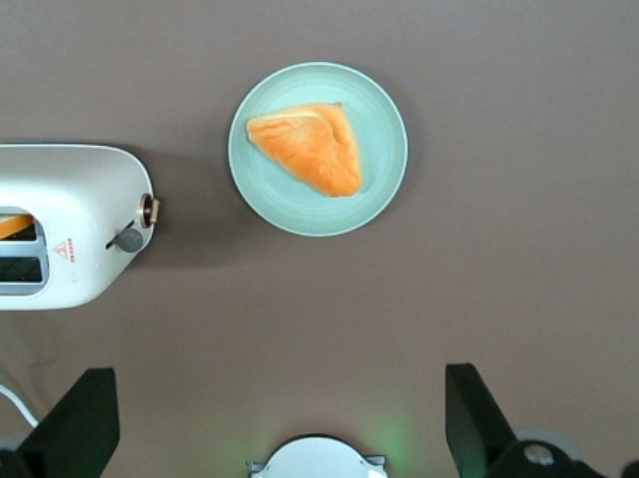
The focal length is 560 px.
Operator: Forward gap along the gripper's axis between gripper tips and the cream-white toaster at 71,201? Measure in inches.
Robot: 13.5 inches
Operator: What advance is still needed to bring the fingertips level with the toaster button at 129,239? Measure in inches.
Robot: 14.6 inches
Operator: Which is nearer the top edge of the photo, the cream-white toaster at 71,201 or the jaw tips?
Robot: the cream-white toaster at 71,201
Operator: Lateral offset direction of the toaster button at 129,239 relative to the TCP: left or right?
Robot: left
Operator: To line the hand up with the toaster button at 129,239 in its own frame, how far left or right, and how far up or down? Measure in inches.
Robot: 6.9 inches to the left; 2.4 inches down
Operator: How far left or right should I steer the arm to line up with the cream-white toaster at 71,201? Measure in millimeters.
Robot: 217 millimeters to the left
